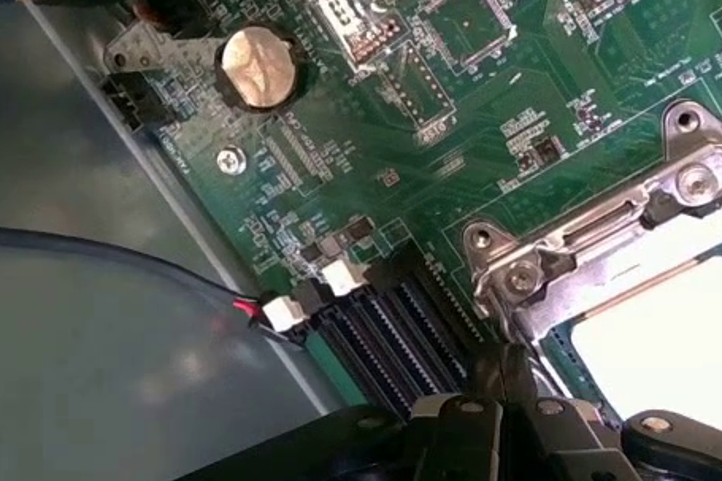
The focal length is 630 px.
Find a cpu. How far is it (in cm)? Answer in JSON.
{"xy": [686, 345], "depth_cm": 14.8}
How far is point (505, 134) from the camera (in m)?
0.151
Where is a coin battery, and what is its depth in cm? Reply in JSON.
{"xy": [256, 69], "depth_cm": 15.5}
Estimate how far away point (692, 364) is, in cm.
14.9
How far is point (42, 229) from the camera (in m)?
0.132
